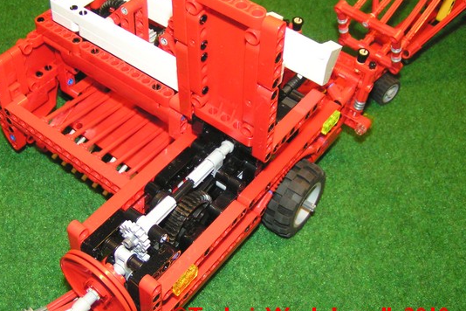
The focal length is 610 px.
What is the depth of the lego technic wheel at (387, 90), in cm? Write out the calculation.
Edge pixels: (395, 76), (376, 102)
Real size: about 2.4 cm
Apparent size = sqrt((395 - 376)^2 + (102 - 76)^2) = 32 px
Distance = focal length * real size / apparent size = 610 * 2.4 / 32 = 45.8 cm
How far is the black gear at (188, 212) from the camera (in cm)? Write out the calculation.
Edge pixels: (209, 194), (167, 238)
Real size: about 3.2 cm
Apparent size = sqrt((209 - 167)^2 + (238 - 194)^2) = 61 px
Distance = focal length * real size / apparent size = 610 * 3.2 / 61 = 32.0 cm
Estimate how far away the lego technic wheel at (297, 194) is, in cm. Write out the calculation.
Edge pixels: (316, 164), (273, 233)
Real size: about 4.6 cm
Apparent size = sqrt((316 - 273)^2 + (233 - 164)^2) = 81 px
Distance = focal length * real size / apparent size = 610 * 4.6 / 81 = 34.6 cm
